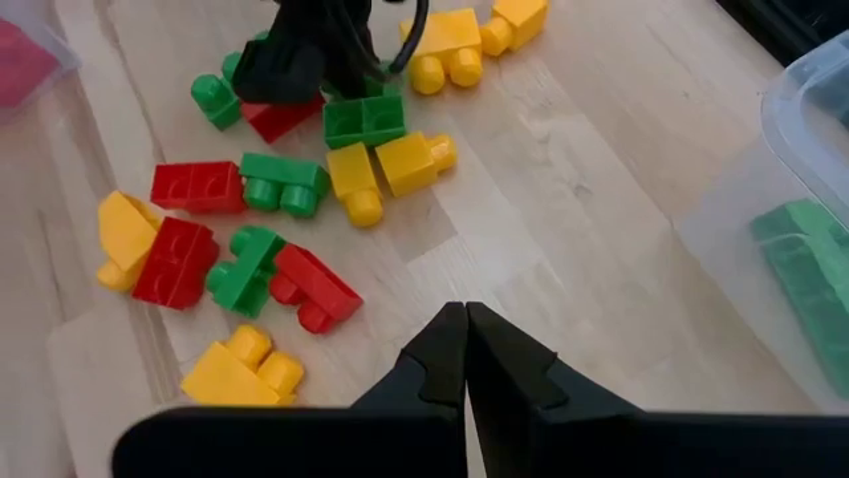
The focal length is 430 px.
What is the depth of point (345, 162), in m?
0.325
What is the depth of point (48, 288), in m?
0.352
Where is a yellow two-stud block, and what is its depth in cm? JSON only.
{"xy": [240, 377], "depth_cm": 28.6}
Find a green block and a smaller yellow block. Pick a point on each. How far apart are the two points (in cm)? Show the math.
Green block: pixel (236, 279), depth: about 30.4 cm
Smaller yellow block: pixel (414, 158), depth: about 32.0 cm
Difference in the image plane: about 15.4 cm
Depth difference = 32.0 - 30.4 = 1.6 cm
Distance = sqrt(difference in the image plane^2 + depth difference^2) = sqrt(15.4^2 + 1.6^2) = 15.5 cm
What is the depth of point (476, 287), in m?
0.319
